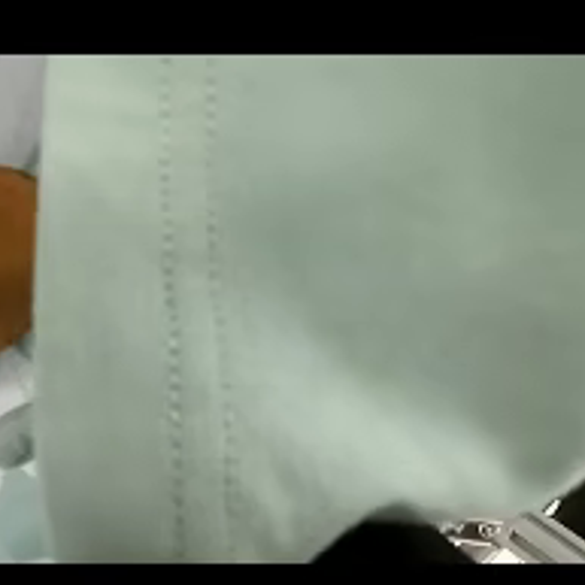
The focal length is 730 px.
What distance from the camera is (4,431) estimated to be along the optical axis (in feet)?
0.51

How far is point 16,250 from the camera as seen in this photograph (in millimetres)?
134

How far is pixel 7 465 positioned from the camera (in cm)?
16.0

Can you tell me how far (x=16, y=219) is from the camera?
0.13 m

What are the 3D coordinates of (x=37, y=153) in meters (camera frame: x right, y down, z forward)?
(-0.045, -0.025, 0.130)

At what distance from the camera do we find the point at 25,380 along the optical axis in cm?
15.1

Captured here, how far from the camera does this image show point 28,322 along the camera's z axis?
144 millimetres

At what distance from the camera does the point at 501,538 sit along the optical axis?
0.39 meters

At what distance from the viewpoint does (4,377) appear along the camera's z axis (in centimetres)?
14.8

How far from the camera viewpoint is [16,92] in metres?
0.12
